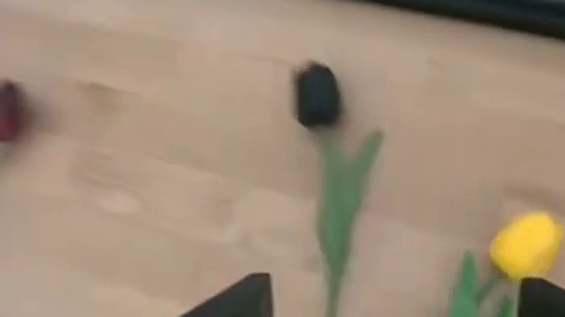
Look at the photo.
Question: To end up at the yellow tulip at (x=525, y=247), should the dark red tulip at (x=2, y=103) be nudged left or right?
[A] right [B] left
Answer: [A]

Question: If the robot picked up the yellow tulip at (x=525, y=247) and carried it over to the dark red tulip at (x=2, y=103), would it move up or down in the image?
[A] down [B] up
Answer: [B]

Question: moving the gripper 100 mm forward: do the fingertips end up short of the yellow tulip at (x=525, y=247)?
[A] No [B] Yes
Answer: [B]

